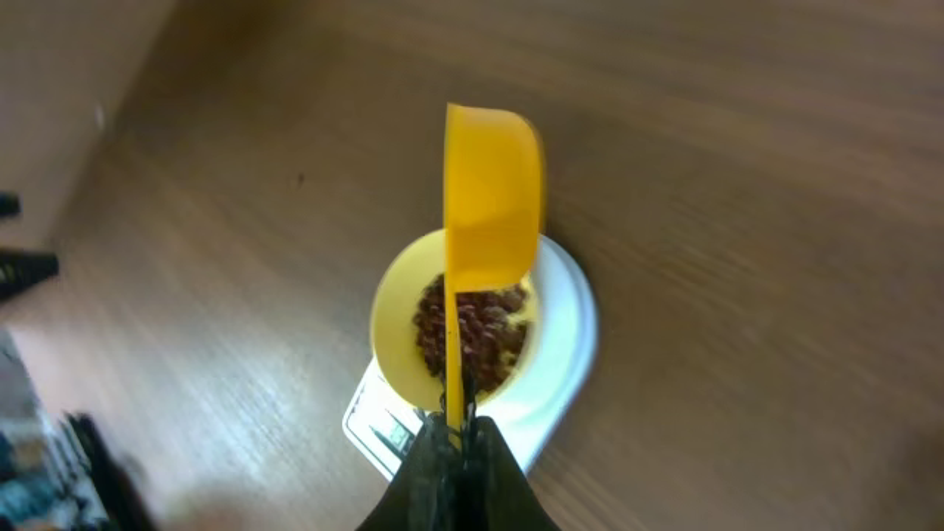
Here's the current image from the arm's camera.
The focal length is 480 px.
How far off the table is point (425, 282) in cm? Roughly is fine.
6 centimeters.

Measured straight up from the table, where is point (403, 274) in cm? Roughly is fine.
8 centimeters.

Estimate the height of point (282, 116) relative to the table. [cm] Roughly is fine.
0 centimeters.

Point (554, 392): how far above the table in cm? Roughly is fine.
3 centimeters.

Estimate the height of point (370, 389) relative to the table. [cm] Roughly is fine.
2 centimeters.

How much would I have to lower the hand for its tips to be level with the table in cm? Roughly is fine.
26 centimeters.

